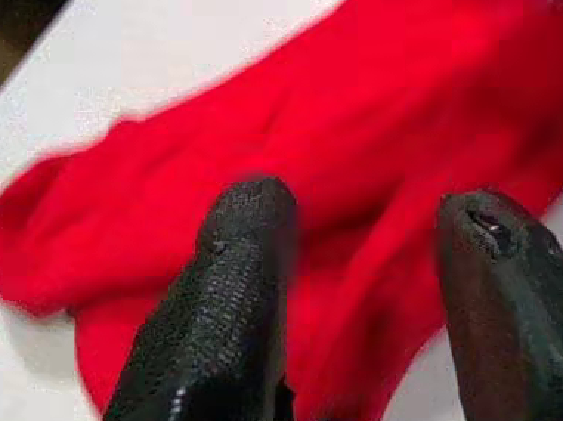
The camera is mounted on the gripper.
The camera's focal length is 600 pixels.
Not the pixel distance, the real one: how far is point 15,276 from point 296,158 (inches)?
about 6.4 inches
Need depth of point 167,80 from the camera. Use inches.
about 15.7 inches
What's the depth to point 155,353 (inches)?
about 2.5 inches
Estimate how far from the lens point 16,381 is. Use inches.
about 12.4 inches
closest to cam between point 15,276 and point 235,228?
point 235,228
